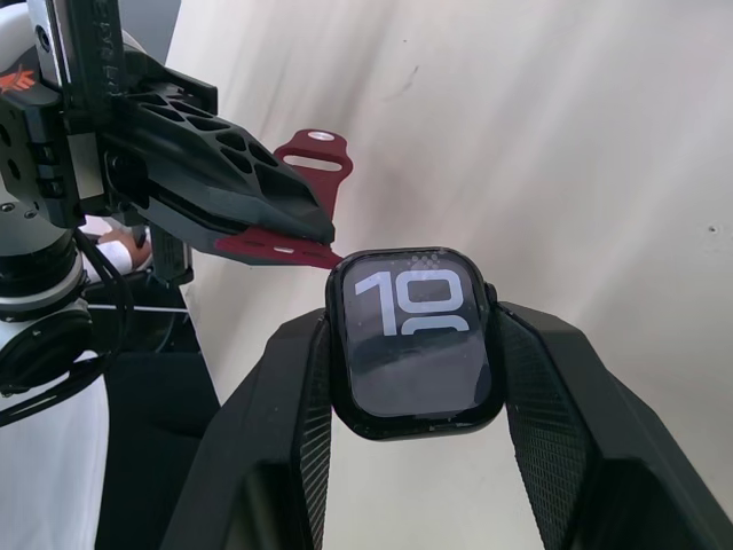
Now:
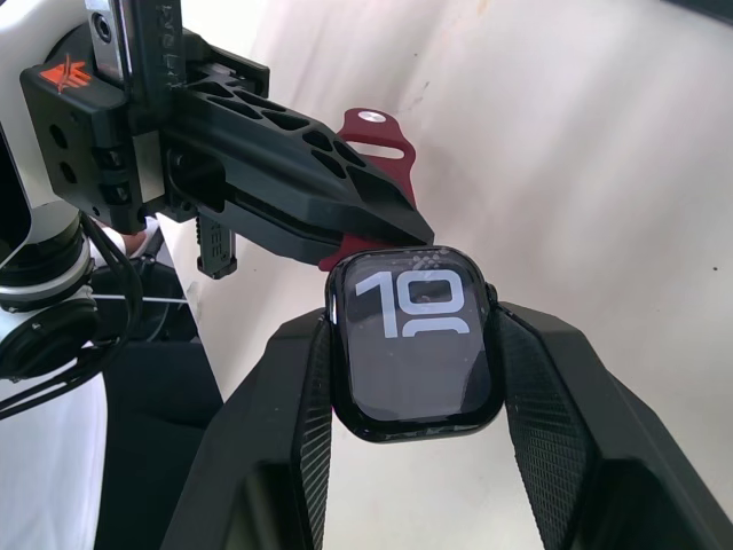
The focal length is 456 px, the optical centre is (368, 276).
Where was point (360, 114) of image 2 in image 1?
[310, 133]
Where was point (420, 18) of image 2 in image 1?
[372, 40]
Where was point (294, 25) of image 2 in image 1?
[268, 47]
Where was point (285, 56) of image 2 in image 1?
[259, 81]
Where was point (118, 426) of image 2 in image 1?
[118, 438]
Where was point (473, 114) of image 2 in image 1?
[415, 130]
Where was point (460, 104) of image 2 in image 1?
[405, 121]
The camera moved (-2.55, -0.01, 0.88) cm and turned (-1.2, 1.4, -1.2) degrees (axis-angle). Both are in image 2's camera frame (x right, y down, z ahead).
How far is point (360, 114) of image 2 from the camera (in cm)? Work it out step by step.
Same point in image 1: (310, 133)
Lens distortion: small
Without the rotation = (310, 133) rotated by (1.2, -1.4, 1.2) degrees = (301, 121)
Disparity in x = 301 − 360 = -59 px
Pixels from centre = 301 − 368 = -67 px
Depth = (focal length × move right − pixels from centre × move ahead) ÷ disparity = (456 × (-2.55) − (-67) × 0.88) ÷ (-59) = (-1162.8 − (-58.96)) ÷ (-59) = -1103.84 ÷ (-59) = 18.7 cm
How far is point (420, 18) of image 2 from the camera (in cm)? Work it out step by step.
Same point in image 1: (372, 40)
Lens distortion: small
Without the rotation = (372, 40) rotated by (1.2, -1.4, 1.2) degrees = (366, 28)
Disparity in x = 366 − 420 = -54 px
Pixels from centre = 366 − 368 = -2 px
Depth = (focal length × move right − pixels from centre × move ahead) ÷ disparity = (456 × (-2.55) − (-2) × 0.88) ÷ (-54) = (-1162.8 − (-1.76)) ÷ (-54) = -1161.04 ÷ (-54) = 21.5 cm
